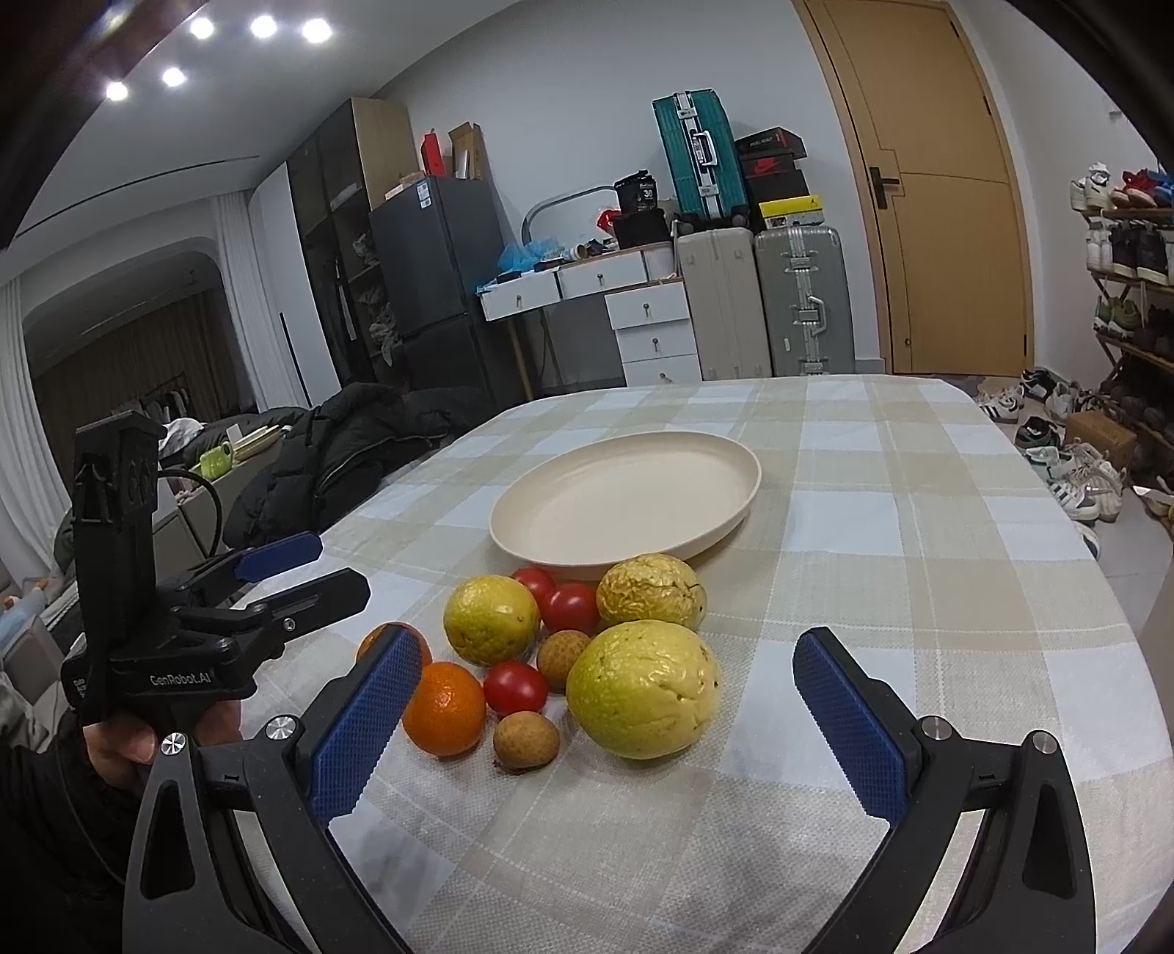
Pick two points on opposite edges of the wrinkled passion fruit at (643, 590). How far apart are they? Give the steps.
Physical size ~ 5.1 cm
Edges: (597, 587), (706, 594)
Size in the image = sqrt((706 - 597)**2 + (594 - 587)**2) = 109 px
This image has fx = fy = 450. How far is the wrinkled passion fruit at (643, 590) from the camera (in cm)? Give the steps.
Distance from the camera = focal length * physical size / size in the image = 450 * 5.1 / 109 = 21.1 cm
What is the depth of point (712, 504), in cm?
32.2
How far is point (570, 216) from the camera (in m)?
2.499
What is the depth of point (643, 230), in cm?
203.5
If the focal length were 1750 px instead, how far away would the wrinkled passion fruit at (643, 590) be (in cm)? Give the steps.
Distance from the camera = focal length * physical size / size in the image = 1750 * 5.1 / 109 = 81.9 cm
